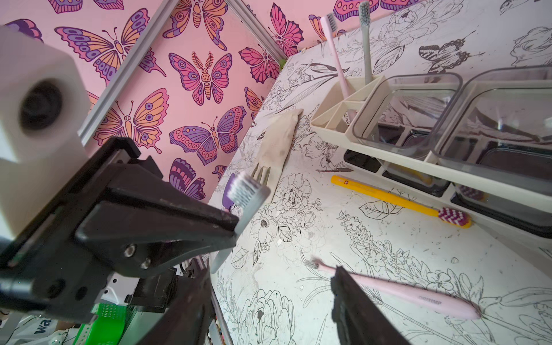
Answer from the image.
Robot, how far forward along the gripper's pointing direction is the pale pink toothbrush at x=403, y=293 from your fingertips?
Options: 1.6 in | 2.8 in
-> 2.8 in
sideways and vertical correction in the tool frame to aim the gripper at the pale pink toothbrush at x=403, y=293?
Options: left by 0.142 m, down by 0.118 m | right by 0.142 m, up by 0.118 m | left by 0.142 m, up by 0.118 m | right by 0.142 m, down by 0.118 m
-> right by 0.142 m, down by 0.118 m
